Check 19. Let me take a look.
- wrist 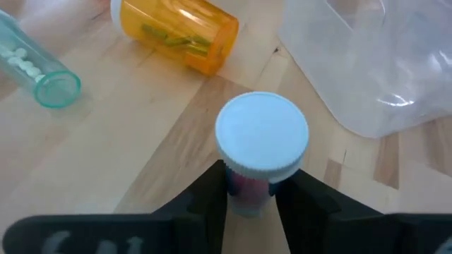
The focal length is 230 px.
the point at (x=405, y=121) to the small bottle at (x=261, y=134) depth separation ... 10.0 centimetres
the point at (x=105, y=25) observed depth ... 16.8 centimetres
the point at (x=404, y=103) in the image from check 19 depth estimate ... 17.1 centimetres
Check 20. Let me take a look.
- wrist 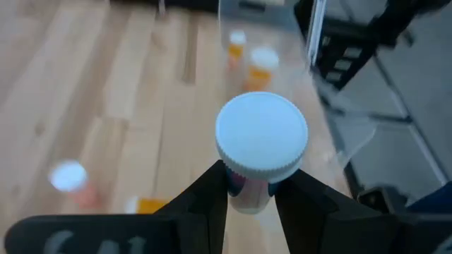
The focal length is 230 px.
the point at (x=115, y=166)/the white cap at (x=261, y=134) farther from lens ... the point at (x=115, y=166)
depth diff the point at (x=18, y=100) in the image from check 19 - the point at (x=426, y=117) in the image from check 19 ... -4.2 centimetres
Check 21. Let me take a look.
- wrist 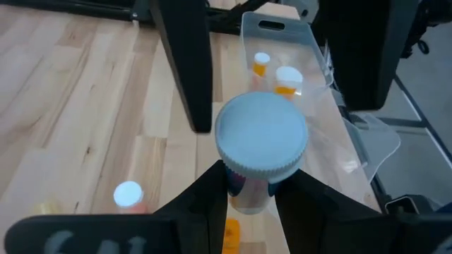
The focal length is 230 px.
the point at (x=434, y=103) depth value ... 194.8 centimetres
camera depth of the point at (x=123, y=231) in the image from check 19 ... 3.6 centimetres
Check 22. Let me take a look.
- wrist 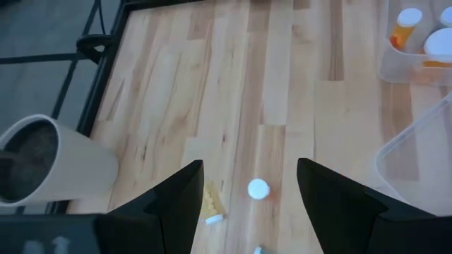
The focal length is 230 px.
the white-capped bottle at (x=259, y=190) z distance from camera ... 29.4 centimetres
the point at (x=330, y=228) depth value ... 7.7 centimetres
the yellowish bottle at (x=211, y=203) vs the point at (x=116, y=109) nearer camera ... the yellowish bottle at (x=211, y=203)
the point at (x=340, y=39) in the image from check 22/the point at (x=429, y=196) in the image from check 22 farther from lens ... the point at (x=340, y=39) in the image from check 22
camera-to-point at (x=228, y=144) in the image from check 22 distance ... 39.3 centimetres
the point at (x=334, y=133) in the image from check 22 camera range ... 35.0 centimetres
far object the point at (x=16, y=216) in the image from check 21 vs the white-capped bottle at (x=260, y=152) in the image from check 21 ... the point at (x=16, y=216) in the image from check 21
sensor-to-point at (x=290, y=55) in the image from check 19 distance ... 18.1 centimetres
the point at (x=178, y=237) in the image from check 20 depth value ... 3.7 centimetres
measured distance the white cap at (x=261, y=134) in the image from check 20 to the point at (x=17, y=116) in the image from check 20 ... 35.7 centimetres
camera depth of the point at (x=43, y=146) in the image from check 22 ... 34.7 centimetres
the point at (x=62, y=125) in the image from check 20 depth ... 29.3 centimetres
